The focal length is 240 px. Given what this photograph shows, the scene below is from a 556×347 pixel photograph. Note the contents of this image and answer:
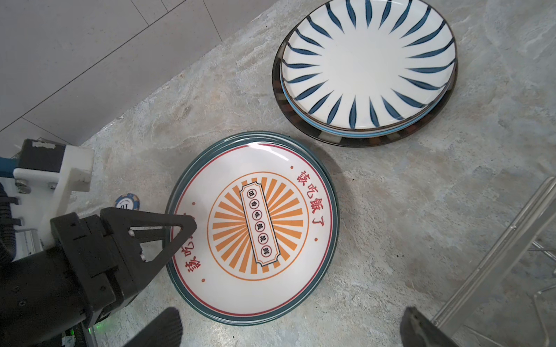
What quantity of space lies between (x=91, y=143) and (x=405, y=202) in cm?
47.2

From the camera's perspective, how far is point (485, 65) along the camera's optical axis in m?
0.291

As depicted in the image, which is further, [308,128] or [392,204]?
[308,128]

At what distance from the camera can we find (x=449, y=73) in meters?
0.255

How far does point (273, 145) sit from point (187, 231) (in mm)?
132

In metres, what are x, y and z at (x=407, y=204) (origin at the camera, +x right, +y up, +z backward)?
(0.144, -0.033, -0.254)

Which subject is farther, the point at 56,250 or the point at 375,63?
the point at 375,63

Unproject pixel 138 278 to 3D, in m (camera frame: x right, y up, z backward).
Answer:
(-0.113, -0.080, -0.192)

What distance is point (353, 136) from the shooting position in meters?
0.263

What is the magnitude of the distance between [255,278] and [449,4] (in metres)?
0.434

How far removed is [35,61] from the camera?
1.157 feet

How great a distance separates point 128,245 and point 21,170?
9.3 centimetres

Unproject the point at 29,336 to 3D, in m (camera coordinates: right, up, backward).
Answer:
(-0.163, -0.100, -0.156)

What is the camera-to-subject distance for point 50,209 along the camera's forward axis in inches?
7.40

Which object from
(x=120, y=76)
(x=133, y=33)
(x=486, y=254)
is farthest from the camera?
(x=120, y=76)

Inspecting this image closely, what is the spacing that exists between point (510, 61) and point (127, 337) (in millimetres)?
550

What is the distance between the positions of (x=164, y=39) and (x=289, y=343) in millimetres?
468

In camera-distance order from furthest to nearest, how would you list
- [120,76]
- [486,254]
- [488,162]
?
[120,76]
[488,162]
[486,254]

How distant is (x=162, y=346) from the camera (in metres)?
0.078

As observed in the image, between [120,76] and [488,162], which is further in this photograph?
[120,76]

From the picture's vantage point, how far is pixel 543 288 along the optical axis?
0.203m

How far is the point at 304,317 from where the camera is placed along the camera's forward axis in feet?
0.774

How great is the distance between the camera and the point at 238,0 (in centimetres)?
44.4
